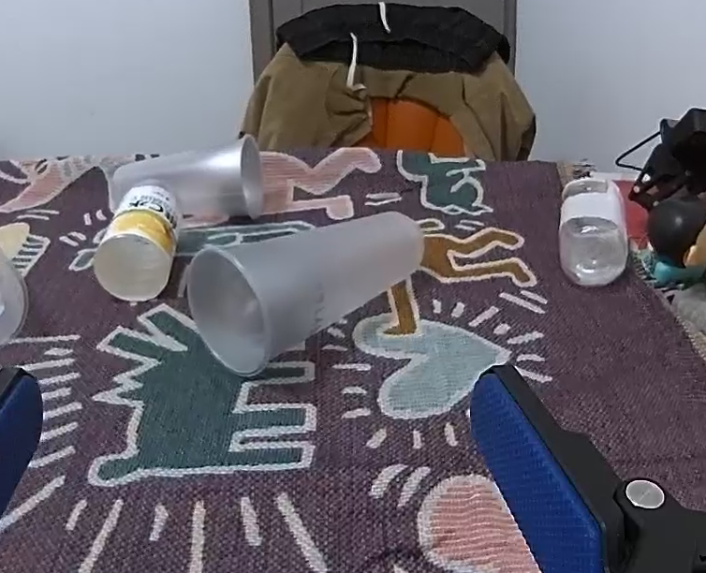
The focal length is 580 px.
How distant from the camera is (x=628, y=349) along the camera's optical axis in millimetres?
402

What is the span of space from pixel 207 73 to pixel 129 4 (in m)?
0.355

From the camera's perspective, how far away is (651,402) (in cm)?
35.2

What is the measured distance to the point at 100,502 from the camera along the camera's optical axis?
280 millimetres

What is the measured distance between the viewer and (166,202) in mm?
490

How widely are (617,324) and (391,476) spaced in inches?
9.42

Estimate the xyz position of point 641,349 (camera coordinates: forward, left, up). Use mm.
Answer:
(401, -221, -53)

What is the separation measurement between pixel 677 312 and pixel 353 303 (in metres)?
0.267

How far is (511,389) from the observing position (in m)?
0.112

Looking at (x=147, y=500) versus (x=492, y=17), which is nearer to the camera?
(x=147, y=500)

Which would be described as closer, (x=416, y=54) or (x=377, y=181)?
(x=377, y=181)

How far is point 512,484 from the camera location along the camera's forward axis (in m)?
0.103

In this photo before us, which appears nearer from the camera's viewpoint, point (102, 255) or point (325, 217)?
point (102, 255)

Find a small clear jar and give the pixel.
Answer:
(593, 227)

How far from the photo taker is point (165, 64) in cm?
172.9

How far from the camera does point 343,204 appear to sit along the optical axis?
2.060 ft

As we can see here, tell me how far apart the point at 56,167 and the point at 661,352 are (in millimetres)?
671

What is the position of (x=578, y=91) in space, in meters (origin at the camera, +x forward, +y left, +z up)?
(1.409, -0.622, 0.497)
